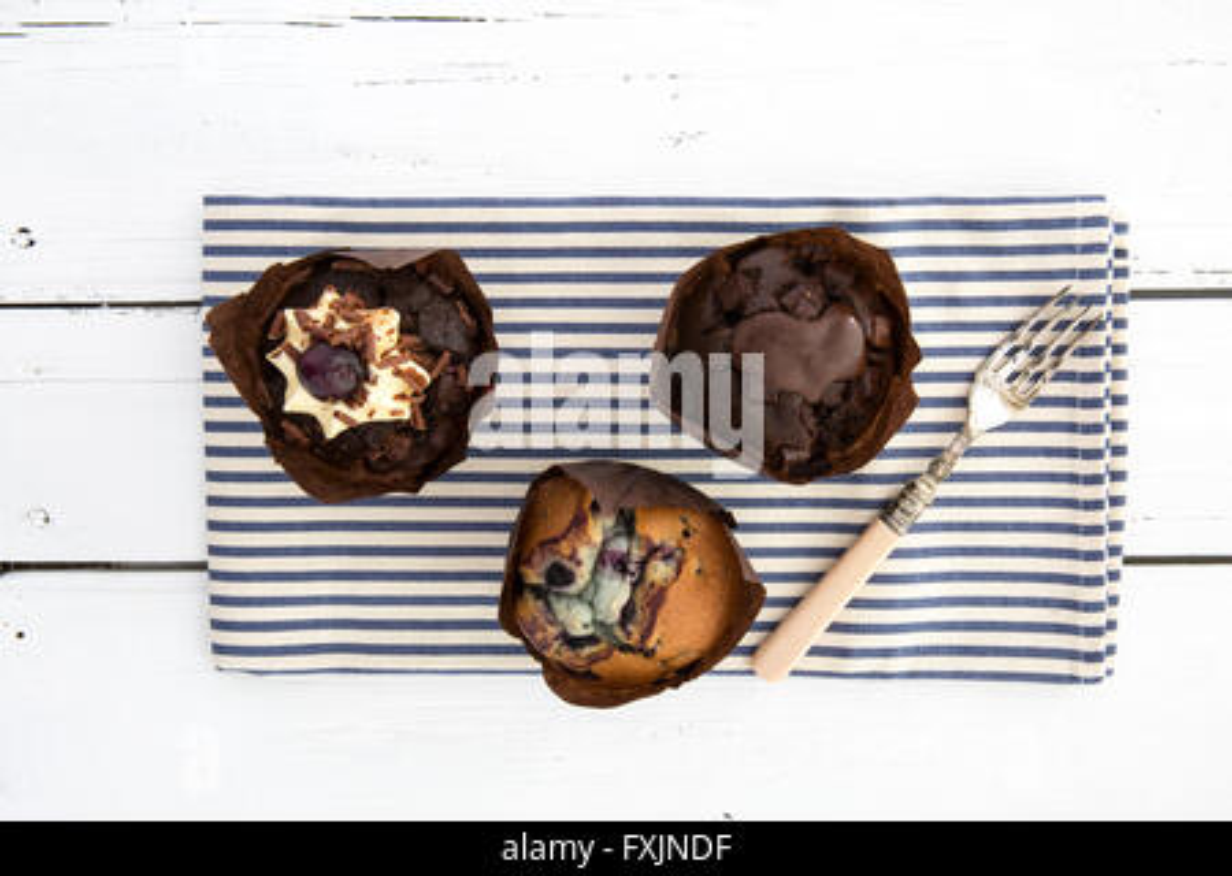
[request] How much length does the striped napkin seen at (606,302) have? Report lengths in mm.
[reply] 318mm
[request] How far is it from the chocolate muffin seen at (360,365) over to the striped napkin seen at (606,302)? Report lengths in mm.
[reply] 98mm
[request] Could you tell me the width of the chocolate muffin seen at (360,365)? Report lengths in mm.
[reply] 84mm
[request] Give the depth of the fork seen at (918,494) relative to the camera. Report lengths in mm.
[reply] 420mm
[request] From the camera's point of view, is the striped napkin seen at (606,302) or the chocolate muffin seen at (360,365) farther away?
[reply] The striped napkin
[request] How far does the fork seen at (918,494) extend at its longest? Report lengths in mm.
[reply] 168mm
